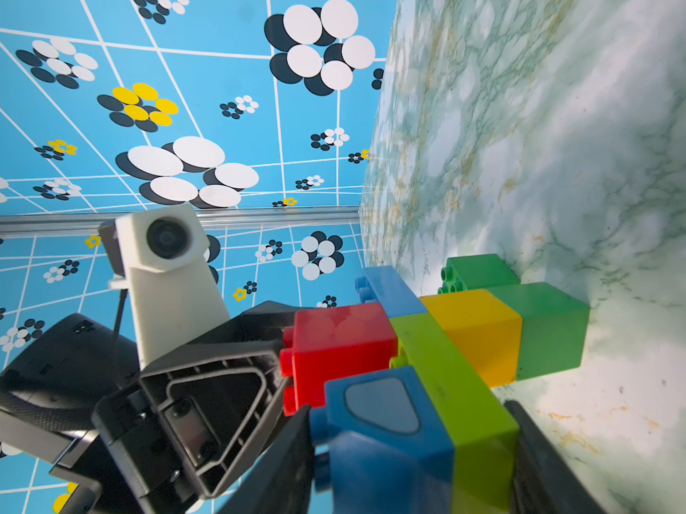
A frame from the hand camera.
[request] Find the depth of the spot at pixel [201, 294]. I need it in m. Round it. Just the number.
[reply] 0.21
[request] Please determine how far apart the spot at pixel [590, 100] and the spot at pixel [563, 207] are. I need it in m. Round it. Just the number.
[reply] 0.05
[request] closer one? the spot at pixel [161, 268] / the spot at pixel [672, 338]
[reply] spot at pixel [672, 338]
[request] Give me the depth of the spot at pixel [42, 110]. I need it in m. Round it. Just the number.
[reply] 0.63
